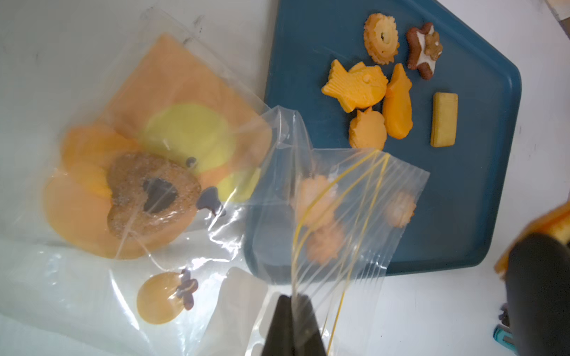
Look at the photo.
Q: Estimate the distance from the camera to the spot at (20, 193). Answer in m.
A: 0.133
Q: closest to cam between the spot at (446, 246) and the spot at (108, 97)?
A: spot at (108, 97)
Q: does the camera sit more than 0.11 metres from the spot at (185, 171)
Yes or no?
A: Yes.
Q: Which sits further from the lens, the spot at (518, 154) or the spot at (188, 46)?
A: spot at (518, 154)
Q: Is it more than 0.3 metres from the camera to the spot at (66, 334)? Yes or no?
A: No.
